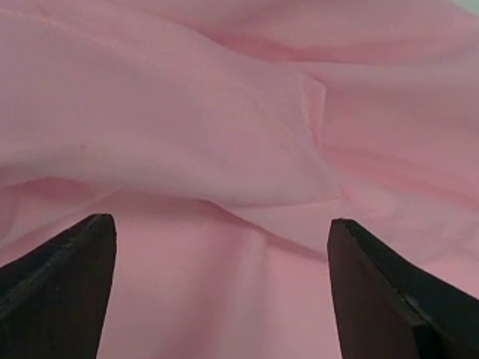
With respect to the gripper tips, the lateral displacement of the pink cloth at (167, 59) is twenty-five millimetres to the left.
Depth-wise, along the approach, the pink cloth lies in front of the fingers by ninety-six millimetres.
